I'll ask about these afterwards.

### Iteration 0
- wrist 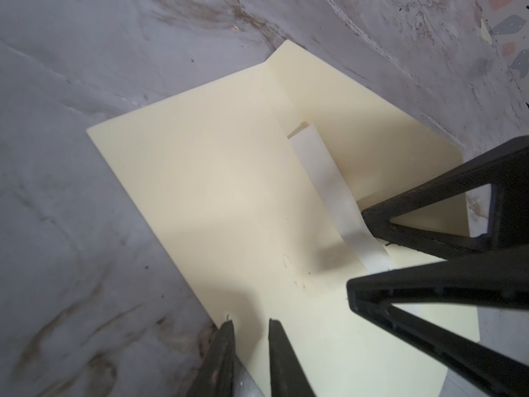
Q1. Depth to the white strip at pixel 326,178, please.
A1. 14.1cm

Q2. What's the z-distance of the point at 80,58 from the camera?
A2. 9.9cm

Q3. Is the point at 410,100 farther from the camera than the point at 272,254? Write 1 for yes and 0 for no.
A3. 1


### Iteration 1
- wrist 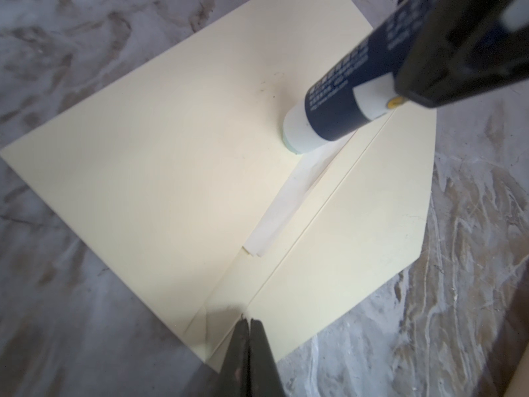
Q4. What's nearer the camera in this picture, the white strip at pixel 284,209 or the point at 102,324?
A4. the point at 102,324

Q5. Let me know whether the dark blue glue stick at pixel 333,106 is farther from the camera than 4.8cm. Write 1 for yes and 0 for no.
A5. 1


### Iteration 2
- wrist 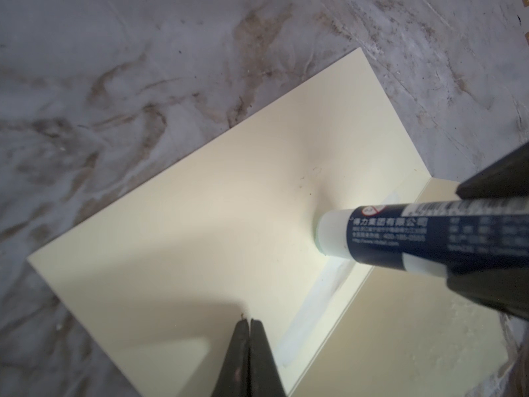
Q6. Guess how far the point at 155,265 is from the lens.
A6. 8.5cm

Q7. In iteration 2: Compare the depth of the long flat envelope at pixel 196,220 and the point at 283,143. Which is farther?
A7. the point at 283,143


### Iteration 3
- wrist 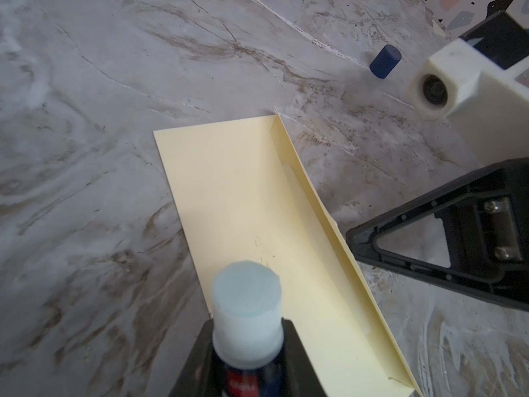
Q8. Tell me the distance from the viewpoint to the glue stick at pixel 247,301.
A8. 6.5cm

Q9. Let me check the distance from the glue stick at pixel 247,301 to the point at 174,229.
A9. 9.1cm

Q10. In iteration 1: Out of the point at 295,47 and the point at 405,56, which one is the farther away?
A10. the point at 295,47

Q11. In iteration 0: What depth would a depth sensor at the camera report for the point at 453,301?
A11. 7.2cm

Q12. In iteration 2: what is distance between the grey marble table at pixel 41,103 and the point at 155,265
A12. 7.1cm

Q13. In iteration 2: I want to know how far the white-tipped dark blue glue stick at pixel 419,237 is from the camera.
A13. 7.8cm

